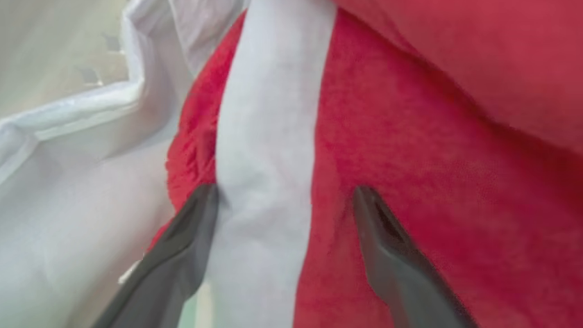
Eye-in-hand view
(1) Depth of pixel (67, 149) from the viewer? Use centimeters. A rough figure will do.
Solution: 10 centimeters
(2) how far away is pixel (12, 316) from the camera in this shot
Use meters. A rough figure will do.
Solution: 0.09 meters
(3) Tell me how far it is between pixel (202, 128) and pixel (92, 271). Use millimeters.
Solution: 62 millimeters
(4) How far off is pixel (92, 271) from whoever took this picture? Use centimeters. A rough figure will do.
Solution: 11 centimeters
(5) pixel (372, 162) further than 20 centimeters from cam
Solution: no
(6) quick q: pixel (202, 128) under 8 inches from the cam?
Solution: yes
